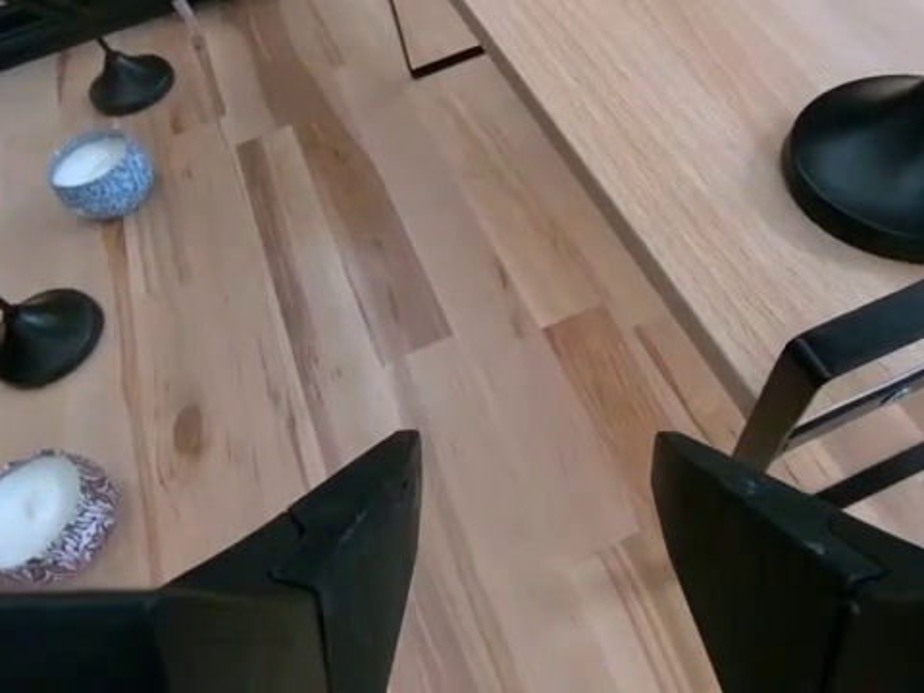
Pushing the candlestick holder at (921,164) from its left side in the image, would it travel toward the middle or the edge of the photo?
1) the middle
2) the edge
2) the edge

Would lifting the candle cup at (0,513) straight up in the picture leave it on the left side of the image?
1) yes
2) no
1) yes

